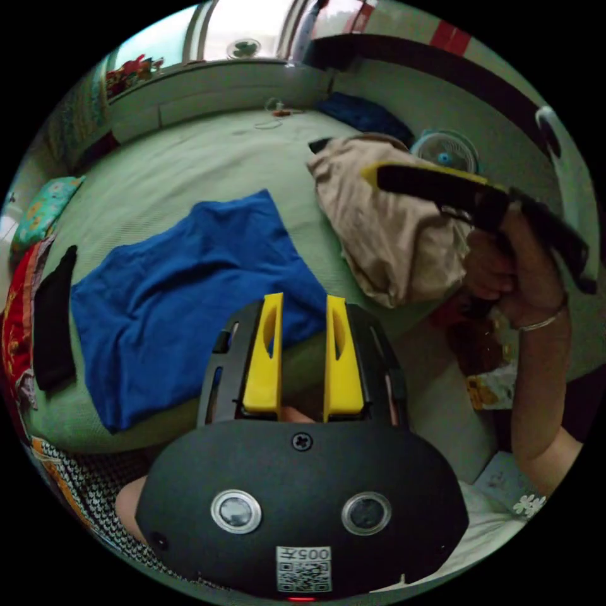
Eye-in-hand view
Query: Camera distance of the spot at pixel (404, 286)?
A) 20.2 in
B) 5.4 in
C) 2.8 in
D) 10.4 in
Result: D)
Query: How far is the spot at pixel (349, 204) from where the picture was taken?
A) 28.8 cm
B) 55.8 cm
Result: A)
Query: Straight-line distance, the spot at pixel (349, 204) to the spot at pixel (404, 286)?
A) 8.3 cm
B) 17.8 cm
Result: B)
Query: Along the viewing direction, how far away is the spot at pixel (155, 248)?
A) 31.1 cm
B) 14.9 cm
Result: A)
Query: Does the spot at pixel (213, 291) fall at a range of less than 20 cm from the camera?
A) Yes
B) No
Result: B)
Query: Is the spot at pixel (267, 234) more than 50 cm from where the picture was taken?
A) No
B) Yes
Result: A)
